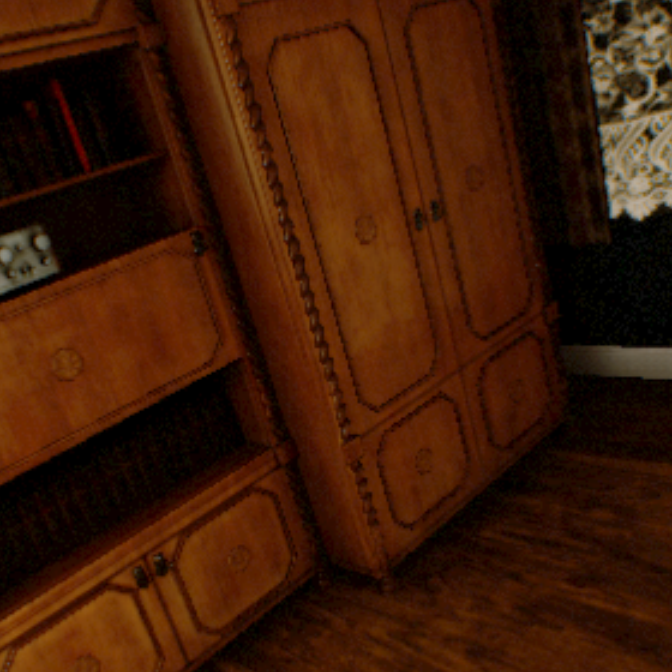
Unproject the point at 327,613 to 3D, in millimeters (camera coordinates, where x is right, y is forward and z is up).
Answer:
(-35, 2725, -1023)

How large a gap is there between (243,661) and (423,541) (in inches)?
34.1

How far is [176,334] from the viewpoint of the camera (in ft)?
8.05

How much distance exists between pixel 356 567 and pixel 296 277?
3.73 ft

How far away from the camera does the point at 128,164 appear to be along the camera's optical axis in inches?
93.5

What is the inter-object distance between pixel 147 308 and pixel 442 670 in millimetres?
1450

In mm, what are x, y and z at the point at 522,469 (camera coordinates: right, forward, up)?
(802, 3374, -597)

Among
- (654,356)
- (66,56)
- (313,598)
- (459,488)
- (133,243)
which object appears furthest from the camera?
(654,356)

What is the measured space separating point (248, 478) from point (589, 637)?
1204 millimetres

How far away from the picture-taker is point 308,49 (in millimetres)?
2480

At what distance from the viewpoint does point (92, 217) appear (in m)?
2.63

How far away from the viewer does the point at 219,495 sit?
2.57 m

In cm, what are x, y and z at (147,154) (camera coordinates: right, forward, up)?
(-63, 257, 58)

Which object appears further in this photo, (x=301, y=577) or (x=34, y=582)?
(x=301, y=577)

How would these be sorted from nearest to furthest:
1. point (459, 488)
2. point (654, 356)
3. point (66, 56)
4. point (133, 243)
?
point (66, 56)
point (133, 243)
point (459, 488)
point (654, 356)

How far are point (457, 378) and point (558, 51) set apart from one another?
155cm

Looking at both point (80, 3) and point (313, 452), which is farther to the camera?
point (313, 452)

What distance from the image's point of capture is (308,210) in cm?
247

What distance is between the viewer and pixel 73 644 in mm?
2201

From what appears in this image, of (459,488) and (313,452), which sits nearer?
(313,452)

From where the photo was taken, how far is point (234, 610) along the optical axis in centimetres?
262

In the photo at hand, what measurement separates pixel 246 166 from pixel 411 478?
4.20 feet

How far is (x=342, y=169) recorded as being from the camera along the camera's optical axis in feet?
8.48
